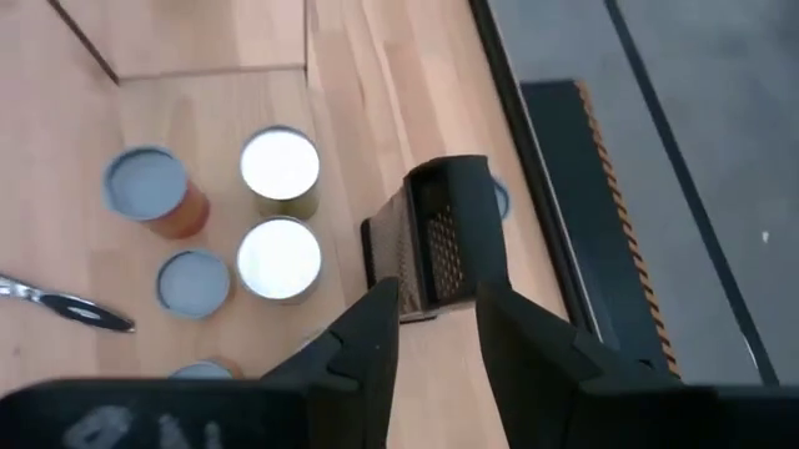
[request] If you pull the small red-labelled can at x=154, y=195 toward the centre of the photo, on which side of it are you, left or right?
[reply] right
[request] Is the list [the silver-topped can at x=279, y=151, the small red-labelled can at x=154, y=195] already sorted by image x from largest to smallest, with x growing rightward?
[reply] yes
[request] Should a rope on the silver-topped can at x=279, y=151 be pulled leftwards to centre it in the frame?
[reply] no
